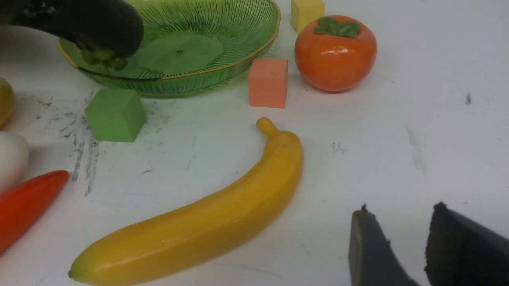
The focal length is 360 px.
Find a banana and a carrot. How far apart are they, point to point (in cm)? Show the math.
Banana: at (167, 243), depth ≈ 21.4 cm
Carrot: at (25, 201), depth ≈ 25.3 cm
Difference in the image plane ≈ 11.1 cm
Depth difference = 25.3 − 21.4 = 3.9 cm
Distance = √(difference in the image plane² + depth difference²) = √(11.1² + 3.9²) = 11.8 cm
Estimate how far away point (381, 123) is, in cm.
33.1
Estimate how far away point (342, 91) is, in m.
0.368
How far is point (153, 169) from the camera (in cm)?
30.2
